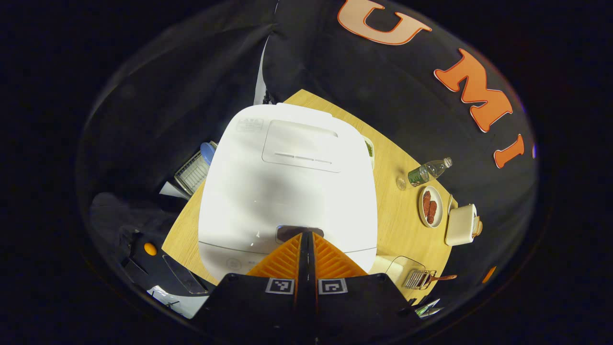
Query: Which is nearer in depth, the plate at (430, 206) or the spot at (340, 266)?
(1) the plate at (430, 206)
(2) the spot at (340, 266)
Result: 2
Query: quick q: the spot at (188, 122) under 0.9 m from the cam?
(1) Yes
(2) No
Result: 1
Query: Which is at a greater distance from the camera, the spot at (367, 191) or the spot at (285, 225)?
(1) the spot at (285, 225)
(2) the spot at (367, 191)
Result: 2
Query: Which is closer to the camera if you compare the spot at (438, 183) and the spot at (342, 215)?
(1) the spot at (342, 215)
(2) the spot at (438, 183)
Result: 1
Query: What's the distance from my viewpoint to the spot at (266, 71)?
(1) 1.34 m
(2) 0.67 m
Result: 2
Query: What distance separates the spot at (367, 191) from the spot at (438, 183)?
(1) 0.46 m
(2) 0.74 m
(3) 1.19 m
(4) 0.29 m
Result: 2
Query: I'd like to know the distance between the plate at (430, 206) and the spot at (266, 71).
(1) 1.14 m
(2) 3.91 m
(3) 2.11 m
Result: 1
